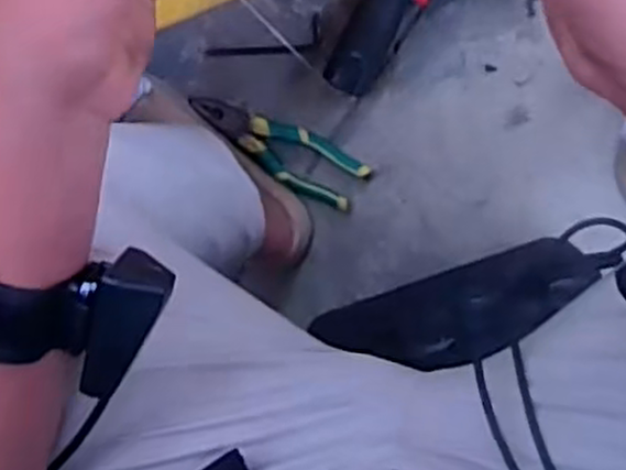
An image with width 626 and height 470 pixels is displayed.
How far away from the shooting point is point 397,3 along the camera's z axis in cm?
83.1

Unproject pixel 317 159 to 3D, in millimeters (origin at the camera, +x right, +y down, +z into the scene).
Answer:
(4, -88, 920)

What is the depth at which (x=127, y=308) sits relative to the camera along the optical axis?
38.3cm

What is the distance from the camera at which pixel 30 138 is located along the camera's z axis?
1.084 ft

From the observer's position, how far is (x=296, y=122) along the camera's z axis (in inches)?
35.81

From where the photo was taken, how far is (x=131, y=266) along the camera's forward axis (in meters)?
0.385

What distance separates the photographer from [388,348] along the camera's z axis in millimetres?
743

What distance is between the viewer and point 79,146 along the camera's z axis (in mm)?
347

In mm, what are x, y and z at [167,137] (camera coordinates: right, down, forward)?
(-122, -83, 674)

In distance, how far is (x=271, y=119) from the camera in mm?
913

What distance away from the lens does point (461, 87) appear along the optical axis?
87.8 centimetres

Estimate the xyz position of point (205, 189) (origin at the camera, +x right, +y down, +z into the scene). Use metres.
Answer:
(-0.092, -0.039, 0.685)

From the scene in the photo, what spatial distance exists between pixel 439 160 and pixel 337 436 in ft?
1.535

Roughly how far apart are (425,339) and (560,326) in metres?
0.240
